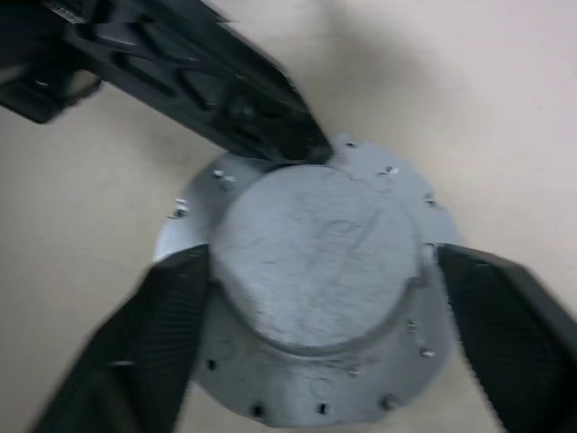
- the spot at pixel (438, 333) distance to camera: 4 inches
- the spot at pixel (74, 38) distance from lens: 3 inches
- d(the spot at pixel (296, 183), the spot at pixel (24, 101)): 3 inches
